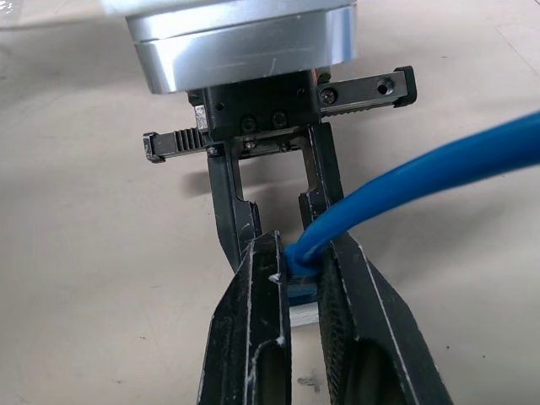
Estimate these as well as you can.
The spot at pixel (18, 167) lies at roughly 169 millimetres from the camera.
The distance from the spot at pixel (272, 328) to the spot at pixel (18, 167) is 172 millimetres.
Out of the spot at pixel (294, 100) and the spot at pixel (352, 135), the one further from the camera is the spot at pixel (352, 135).
